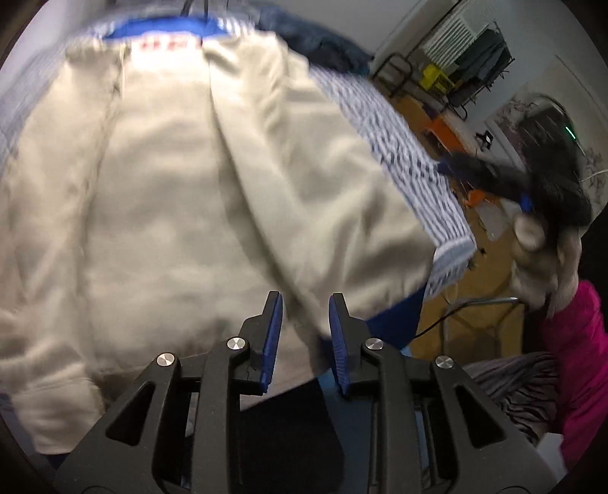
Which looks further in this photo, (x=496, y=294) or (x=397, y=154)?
(x=496, y=294)

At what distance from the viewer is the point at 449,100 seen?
6.452ft

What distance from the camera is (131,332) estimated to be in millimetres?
124

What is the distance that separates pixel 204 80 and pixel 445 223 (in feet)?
1.549

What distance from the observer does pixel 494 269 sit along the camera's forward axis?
4.300 feet

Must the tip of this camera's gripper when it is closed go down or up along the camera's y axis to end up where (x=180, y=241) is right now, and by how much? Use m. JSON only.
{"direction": "up", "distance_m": 0.035}

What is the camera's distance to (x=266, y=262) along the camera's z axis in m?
0.198

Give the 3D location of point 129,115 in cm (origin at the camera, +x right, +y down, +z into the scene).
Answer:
(-20.2, -14.7, 18.6)

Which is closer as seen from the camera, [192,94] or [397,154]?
[192,94]

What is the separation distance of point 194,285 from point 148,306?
4.0cm

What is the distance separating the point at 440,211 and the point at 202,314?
1.382ft

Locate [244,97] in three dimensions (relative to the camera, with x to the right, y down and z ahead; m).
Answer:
(-0.082, -0.203, 0.278)

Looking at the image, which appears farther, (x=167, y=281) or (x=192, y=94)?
(x=192, y=94)

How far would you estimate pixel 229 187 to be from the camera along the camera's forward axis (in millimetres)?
212

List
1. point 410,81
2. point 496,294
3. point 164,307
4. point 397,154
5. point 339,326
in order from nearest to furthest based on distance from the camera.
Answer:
point 339,326
point 164,307
point 397,154
point 496,294
point 410,81

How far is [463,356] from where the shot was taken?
79.7 cm

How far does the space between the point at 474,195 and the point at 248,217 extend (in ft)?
5.957

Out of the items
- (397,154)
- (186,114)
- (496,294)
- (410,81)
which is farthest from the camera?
(410,81)

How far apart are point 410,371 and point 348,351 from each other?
0.077 feet

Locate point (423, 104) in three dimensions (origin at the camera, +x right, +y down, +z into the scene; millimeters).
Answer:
(1132, -1296, 1728)

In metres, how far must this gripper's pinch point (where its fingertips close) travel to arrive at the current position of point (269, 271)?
0.071

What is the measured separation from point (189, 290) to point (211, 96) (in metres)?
0.253

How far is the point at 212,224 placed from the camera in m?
0.191

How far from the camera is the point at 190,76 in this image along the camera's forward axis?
256 mm

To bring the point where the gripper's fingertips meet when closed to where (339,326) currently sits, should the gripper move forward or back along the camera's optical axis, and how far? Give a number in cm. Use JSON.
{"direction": "back", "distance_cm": 4.0}

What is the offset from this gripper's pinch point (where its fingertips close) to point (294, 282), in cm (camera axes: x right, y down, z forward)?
(-0.7, -0.3, 5.0)

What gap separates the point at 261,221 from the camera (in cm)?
19.7
